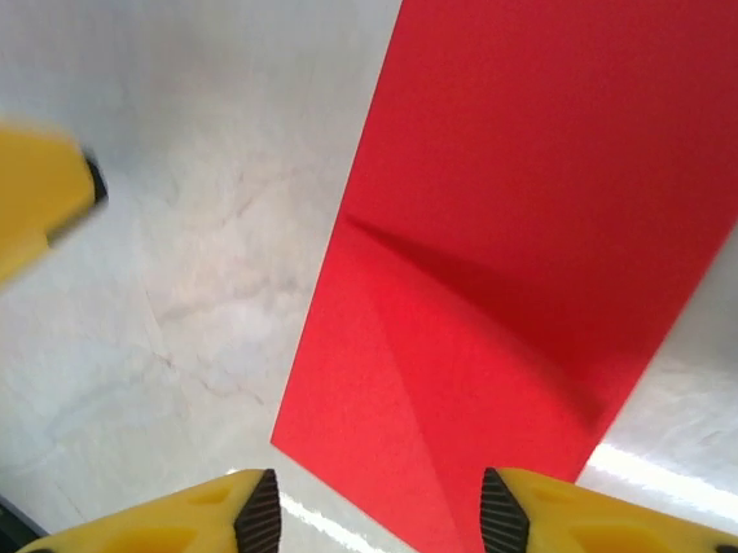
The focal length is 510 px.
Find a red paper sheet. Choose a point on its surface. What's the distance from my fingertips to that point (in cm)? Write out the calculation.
Where the fingertips would meet: pixel (380, 494), depth ≈ 9.3 cm
Red paper sheet: pixel (566, 150), depth ≈ 12.2 cm
Ahead = object depth - fingertip depth = 12.2 - 9.3 = 2.9 cm
Right of the fingertips ≈ 4.6 cm
Down from the fingertips ≈ -7.2 cm
Total distance = √(ahead² + right² + down²) = √(2.9² + 4.6² + (-7.2)²) = 9.0 cm
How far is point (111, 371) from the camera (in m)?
0.237
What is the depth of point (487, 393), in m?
0.145
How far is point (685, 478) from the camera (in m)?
0.124
